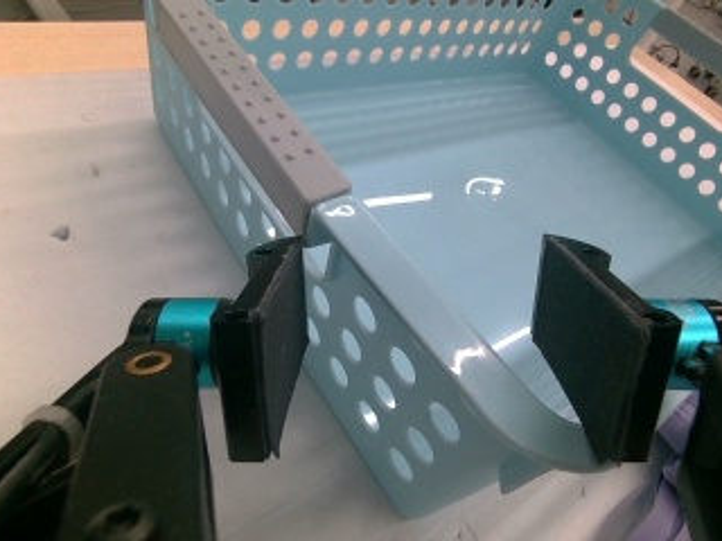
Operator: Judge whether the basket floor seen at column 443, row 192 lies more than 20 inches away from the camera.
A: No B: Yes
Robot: A
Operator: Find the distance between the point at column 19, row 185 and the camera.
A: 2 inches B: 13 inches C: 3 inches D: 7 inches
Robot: D
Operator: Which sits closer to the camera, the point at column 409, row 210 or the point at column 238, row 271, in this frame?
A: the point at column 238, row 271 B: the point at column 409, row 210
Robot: A
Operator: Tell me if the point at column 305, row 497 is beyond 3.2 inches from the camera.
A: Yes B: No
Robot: A
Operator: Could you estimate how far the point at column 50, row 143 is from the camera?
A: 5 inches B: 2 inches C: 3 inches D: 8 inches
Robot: D
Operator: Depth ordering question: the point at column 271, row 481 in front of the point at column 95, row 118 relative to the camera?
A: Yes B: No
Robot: A
